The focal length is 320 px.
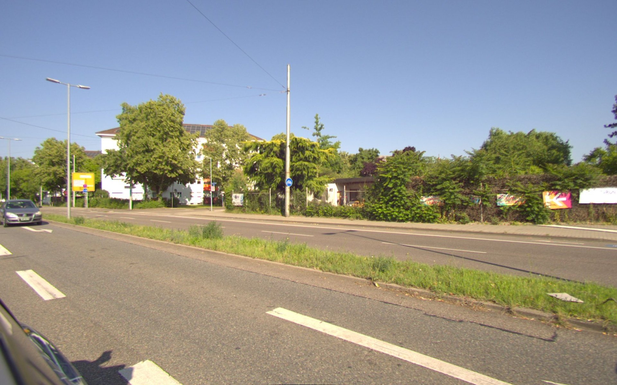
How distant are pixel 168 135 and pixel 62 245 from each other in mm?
36668

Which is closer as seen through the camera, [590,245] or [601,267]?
[601,267]

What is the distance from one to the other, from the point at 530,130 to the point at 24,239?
4573 centimetres

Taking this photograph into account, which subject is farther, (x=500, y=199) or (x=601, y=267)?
(x=500, y=199)

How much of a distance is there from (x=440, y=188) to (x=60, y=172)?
68.1 metres

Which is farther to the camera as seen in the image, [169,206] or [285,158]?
[169,206]

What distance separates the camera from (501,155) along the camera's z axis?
16580mm

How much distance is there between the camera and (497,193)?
16.1 metres

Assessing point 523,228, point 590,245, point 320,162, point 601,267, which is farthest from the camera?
point 320,162

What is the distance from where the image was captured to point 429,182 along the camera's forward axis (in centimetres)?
1760

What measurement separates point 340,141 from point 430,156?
85.2 ft

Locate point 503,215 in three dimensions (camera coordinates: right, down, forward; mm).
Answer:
(10060, 1166, 16141)

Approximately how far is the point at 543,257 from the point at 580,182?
35.4 ft

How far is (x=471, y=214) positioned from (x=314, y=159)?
12.2 meters

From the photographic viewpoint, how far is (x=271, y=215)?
2448 cm

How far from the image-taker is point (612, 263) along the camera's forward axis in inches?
262

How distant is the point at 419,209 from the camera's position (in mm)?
17522

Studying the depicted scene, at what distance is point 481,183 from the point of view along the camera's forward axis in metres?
16.4

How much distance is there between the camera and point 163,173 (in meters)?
41.6

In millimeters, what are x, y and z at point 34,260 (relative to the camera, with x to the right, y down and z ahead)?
(-6525, 1614, 7765)

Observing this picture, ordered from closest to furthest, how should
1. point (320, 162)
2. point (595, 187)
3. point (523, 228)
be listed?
point (523, 228) → point (595, 187) → point (320, 162)

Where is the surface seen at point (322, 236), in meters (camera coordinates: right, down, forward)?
(0.70, 1.64, 12.02)

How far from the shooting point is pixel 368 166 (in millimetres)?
54044
